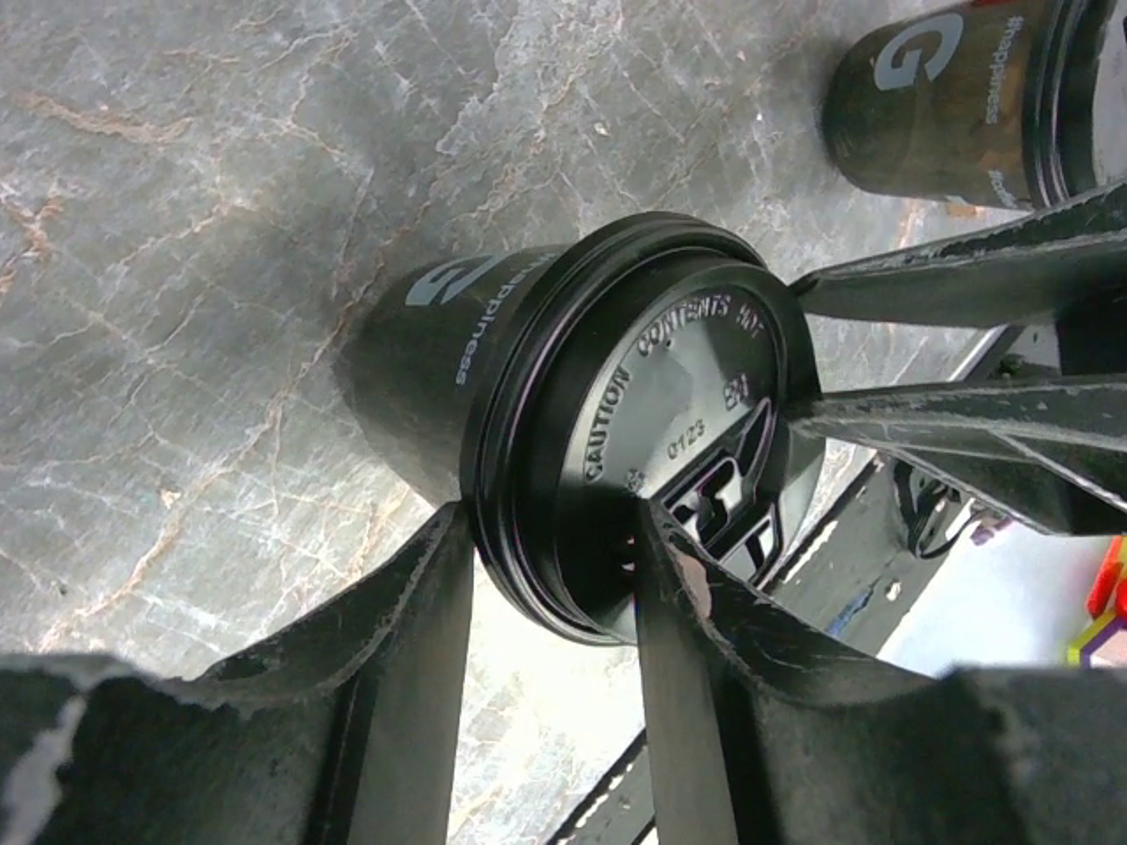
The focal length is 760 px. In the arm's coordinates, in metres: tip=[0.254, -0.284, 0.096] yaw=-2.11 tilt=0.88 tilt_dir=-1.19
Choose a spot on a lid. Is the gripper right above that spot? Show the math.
Lid: pixel (685, 361)
Where the gripper would land: (549, 519)
Gap right in the picture ≈ 0.019 m
Gap up in the picture ≈ 0.031 m
Picture right, in the arm's axes = (cos(yaw), sin(yaw)) = (cos(-2.11), sin(-2.11)) = (-0.513, -0.858)
Picture up, in the arm's axes = (-sin(yaw), cos(yaw)) = (0.858, -0.513)
Move = gap right * picture right + gap up * picture up = 0.019 * (-0.513, -0.858) + 0.031 * (0.858, -0.513) = (0.017, -0.032) m
New position = tip + move = (0.254, -0.284) + (0.017, -0.032) = (0.271, -0.316) m
Distance to move = sqrt(0.017^2 + (-0.032)^2) = 0.036 m
Lined up (within 0.02 m)? 0.036 >= 0.02, so no
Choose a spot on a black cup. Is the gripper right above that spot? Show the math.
Black cup: pixel (1011, 101)
Where the gripper would land: (549, 519)
Gap right in the picture ≈ 0.187 m
Gap up in the picture ≈ 0.098 m
Picture right, in the arm's axes = (cos(yaw), sin(yaw)) = (cos(-2.11), sin(-2.11)) = (-0.513, -0.858)
Picture up, in the arm's axes = (-sin(yaw), cos(yaw)) = (0.858, -0.513)
Move = gap right * picture right + gap up * picture up = 0.187 * (-0.513, -0.858) + 0.098 * (0.858, -0.513) = (-0.012, -0.211) m
New position = tip + move = (0.254, -0.284) + (-0.012, -0.211) = (0.242, -0.495) m
Distance to move = sqrt((-0.012)^2 + (-0.211)^2) = 0.211 m
Lined up (within 0.02 m)? 0.211 >= 0.02, so no
